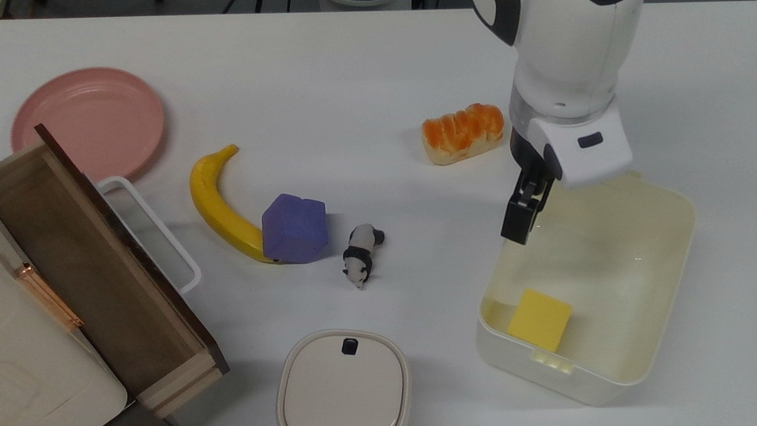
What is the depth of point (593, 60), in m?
0.543
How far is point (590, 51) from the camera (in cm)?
53.5
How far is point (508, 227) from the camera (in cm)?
74.8
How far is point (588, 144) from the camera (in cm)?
61.5
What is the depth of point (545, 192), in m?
0.737
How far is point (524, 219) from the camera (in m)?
0.717
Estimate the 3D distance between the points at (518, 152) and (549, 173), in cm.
3.6
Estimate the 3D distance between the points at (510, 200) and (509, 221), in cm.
3.1
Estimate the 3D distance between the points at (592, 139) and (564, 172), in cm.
3.7
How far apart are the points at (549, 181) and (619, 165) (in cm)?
12.2
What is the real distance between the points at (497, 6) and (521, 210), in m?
0.203
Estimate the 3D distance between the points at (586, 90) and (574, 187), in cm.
8.2
